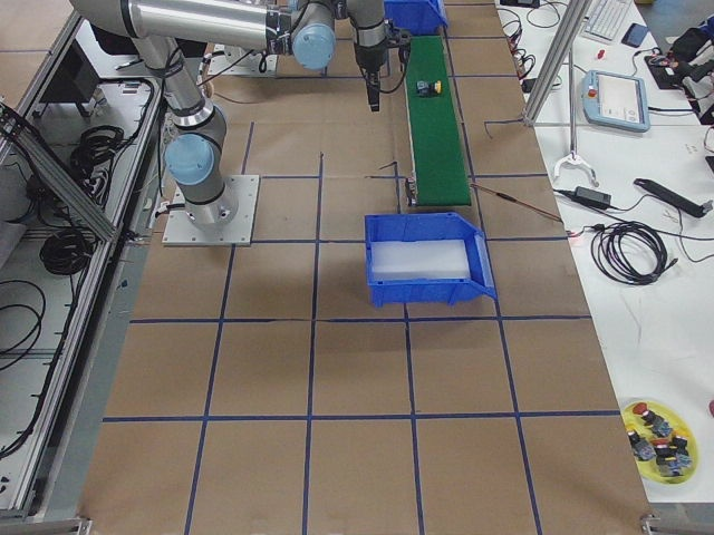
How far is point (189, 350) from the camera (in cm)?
102.6
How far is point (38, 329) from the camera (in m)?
1.752
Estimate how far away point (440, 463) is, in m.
0.894
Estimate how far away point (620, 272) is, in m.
1.200
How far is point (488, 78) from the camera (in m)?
1.526
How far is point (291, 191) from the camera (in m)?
1.273
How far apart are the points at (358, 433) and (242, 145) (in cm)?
97.0
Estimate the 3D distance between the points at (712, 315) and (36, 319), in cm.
244.6
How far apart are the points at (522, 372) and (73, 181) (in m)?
1.821
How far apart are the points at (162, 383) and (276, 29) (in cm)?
81.6
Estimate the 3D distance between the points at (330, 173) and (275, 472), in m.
0.851
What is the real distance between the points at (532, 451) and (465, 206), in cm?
66.6
